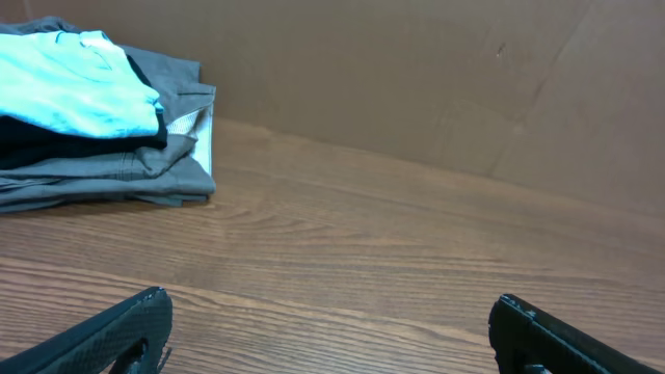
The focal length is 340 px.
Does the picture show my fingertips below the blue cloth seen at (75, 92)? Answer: yes
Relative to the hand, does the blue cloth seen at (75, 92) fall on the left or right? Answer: left
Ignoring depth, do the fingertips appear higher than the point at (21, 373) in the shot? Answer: yes
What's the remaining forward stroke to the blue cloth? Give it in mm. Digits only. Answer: 258
